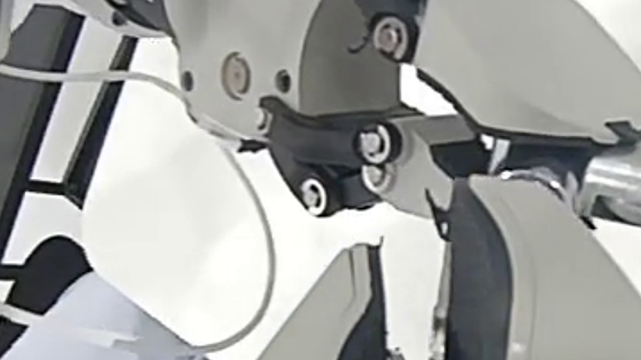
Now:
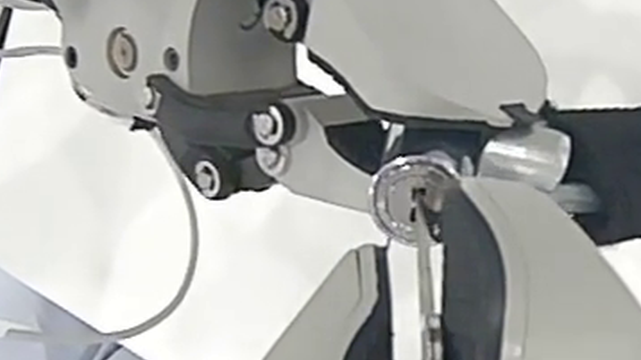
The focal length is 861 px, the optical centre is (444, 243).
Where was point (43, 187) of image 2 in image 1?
[149, 205]
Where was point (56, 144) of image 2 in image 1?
[162, 164]
